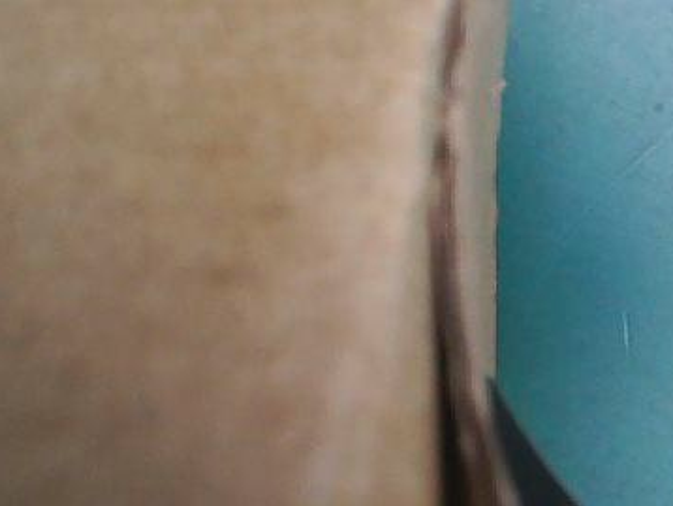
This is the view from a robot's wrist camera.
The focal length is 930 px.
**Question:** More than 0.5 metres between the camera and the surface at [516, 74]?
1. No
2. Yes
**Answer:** 1. No

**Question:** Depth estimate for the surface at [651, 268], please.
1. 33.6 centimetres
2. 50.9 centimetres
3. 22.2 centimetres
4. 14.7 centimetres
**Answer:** 3. 22.2 centimetres

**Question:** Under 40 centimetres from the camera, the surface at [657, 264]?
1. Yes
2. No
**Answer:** 1. Yes

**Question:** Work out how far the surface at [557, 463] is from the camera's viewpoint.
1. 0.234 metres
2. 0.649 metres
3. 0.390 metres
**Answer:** 1. 0.234 metres

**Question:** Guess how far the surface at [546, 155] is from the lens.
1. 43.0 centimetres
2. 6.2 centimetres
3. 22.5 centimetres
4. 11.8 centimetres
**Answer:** 3. 22.5 centimetres

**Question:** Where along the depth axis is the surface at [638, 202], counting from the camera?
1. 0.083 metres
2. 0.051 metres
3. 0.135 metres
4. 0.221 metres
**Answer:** 4. 0.221 metres

